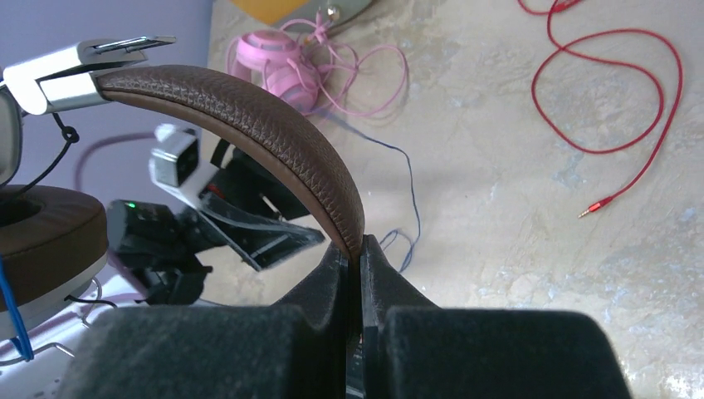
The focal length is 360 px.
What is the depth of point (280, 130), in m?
0.106
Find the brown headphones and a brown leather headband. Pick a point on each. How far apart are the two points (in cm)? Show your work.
Brown headphones: at (55, 241), depth ≈ 14.9 cm
Brown leather headband: at (192, 93), depth ≈ 10.1 cm
Offset in the image plane ≈ 9.2 cm
Depth offset = 14.9 - 10.1 = 4.8 cm
Total distance = √(offset in the image plane² + depth offset²) = √(9.2² + 4.8²) = 10.4 cm
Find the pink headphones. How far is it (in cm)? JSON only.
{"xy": [270, 56], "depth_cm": 55.4}
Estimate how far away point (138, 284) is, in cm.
41.0
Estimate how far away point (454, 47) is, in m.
0.504
